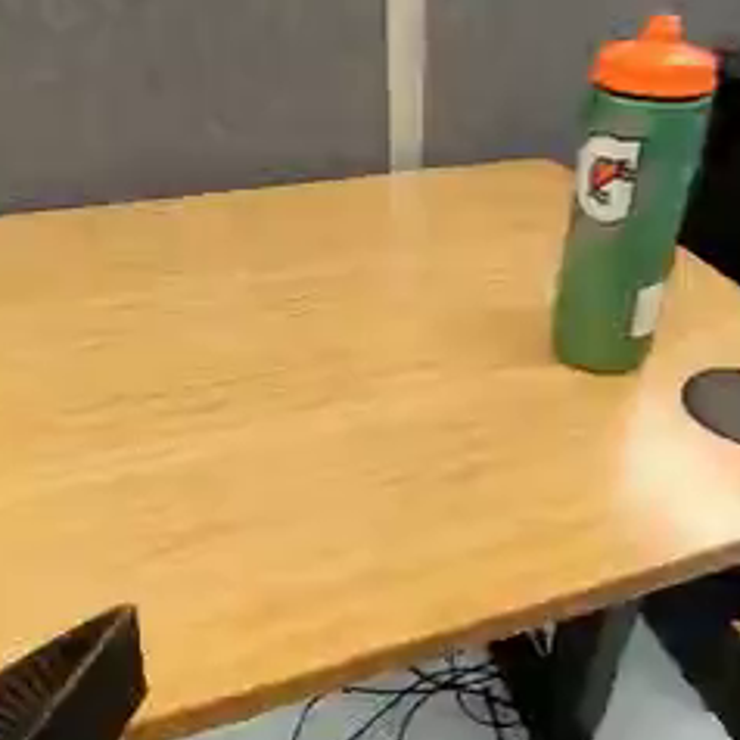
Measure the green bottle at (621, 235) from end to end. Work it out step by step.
Real size ≈ 21.4 cm
Opposite edges: (595, 371), (665, 17)
Apparent size = √((665 − 595)² + (371 − 17)²) = 361 px
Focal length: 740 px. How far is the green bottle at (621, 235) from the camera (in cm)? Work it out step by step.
Distance from the camera = focal length × real size / apparent size = 740 × 21.4 / 361 = 43.9 cm
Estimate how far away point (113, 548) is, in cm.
39.0
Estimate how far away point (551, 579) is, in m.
0.384
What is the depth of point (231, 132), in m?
0.764
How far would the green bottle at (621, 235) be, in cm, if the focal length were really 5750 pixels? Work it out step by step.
Distance from the camera = focal length × real size / apparent size = 5750 × 21.4 / 361 = 340.9 cm
